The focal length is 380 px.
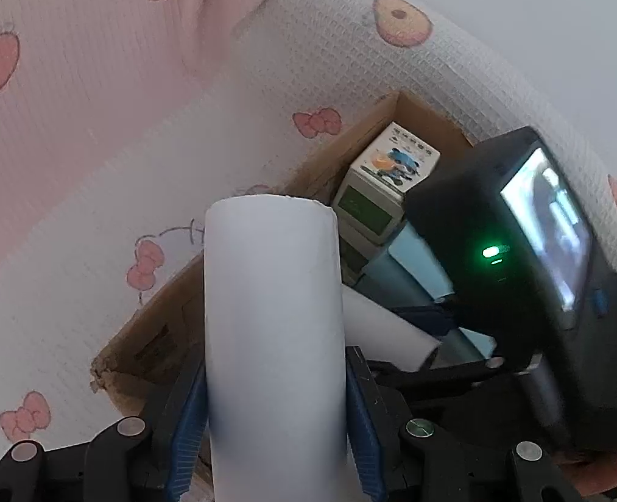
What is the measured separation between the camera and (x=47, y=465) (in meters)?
0.060

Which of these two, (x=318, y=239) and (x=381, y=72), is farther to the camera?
(x=381, y=72)

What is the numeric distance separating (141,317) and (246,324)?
63 mm

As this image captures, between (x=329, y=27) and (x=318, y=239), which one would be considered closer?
(x=318, y=239)

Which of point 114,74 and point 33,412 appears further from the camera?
point 114,74

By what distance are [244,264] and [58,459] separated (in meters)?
0.072

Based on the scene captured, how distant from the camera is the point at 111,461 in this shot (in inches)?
2.41

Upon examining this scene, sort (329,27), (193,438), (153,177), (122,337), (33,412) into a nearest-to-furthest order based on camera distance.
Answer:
1. (193,438)
2. (122,337)
3. (33,412)
4. (329,27)
5. (153,177)

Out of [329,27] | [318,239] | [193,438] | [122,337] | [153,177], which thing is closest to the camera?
[193,438]

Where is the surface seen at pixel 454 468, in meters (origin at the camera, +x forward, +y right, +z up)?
(0.064, 0.031, -0.045)

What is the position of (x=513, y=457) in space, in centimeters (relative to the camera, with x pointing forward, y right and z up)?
(6.6, 4.8, -4.6)

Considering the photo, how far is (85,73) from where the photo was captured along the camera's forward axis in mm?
329

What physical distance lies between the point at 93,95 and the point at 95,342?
0.276 metres

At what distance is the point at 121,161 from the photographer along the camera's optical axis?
0.389 m

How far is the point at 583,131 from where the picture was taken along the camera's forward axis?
34.1cm

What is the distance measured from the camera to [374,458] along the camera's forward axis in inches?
2.92

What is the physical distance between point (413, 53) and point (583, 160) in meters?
0.187

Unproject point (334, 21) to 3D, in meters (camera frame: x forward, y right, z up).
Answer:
(0.304, 0.027, 0.216)

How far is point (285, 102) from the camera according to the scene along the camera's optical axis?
39.7 centimetres

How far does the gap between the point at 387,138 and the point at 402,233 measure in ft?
0.265

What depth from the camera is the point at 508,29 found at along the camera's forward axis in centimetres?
31.7

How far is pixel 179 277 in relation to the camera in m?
0.150

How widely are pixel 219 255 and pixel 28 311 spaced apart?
298 millimetres
